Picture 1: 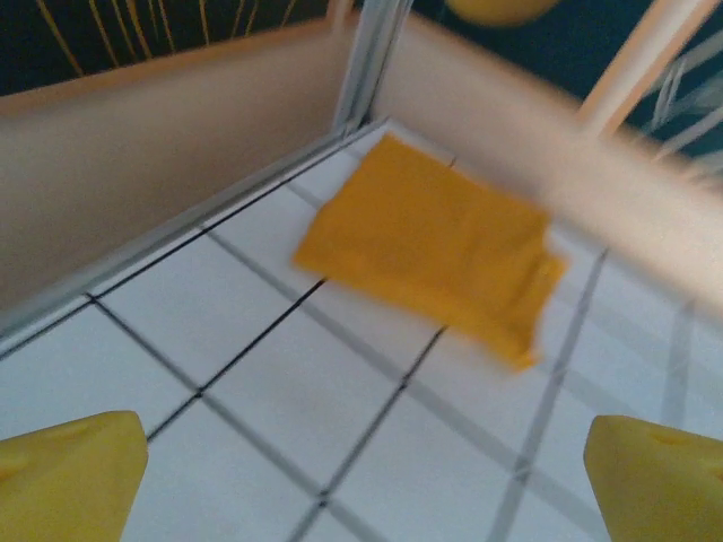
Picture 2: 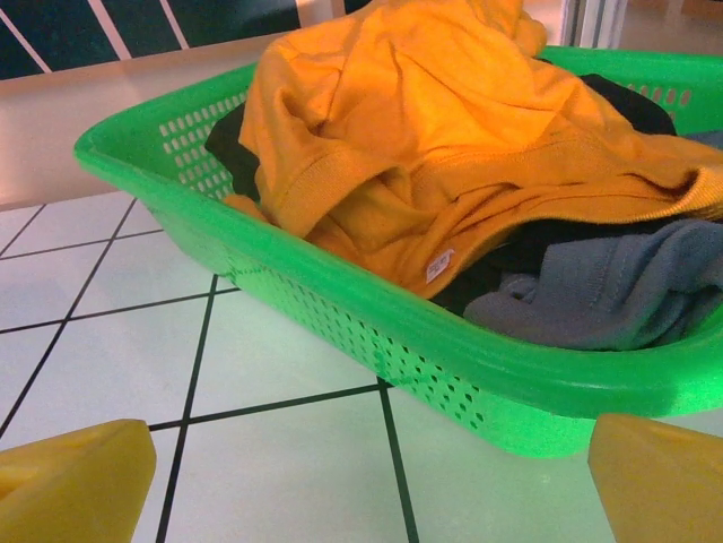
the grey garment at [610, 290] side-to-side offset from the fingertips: Right: 8.0 centimeters.
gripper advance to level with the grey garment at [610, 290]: 6.2 centimeters.
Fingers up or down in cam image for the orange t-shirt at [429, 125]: Up.
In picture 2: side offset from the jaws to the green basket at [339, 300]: Left: 0.9 centimeters.
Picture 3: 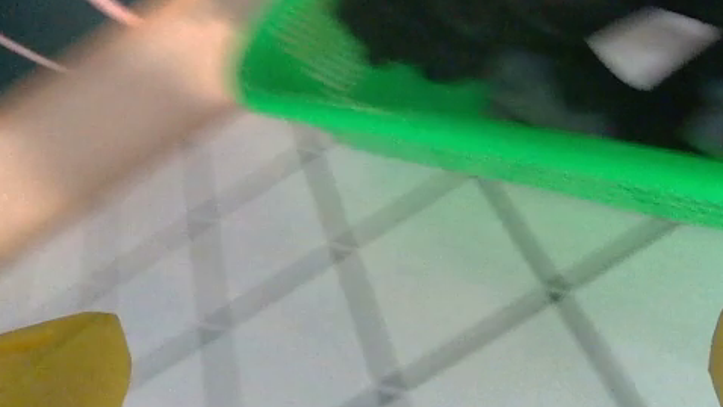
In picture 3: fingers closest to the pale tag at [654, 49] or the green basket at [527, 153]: The green basket.
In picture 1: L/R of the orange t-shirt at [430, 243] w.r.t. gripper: Right.
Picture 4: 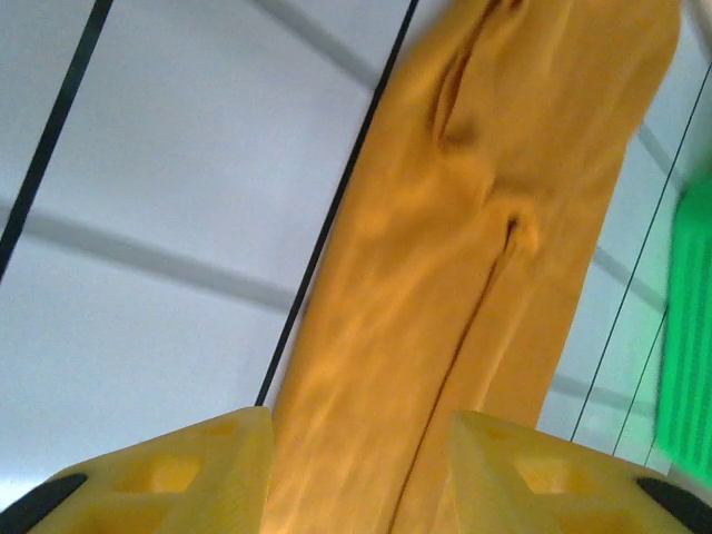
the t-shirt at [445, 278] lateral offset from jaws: Right: 4.6 centimeters.
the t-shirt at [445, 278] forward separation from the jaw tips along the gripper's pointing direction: 13.7 centimeters.
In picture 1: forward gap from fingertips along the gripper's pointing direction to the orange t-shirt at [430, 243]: 30.8 centimeters.
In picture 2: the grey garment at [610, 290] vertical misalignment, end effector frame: Up: 0.3 centimeters.
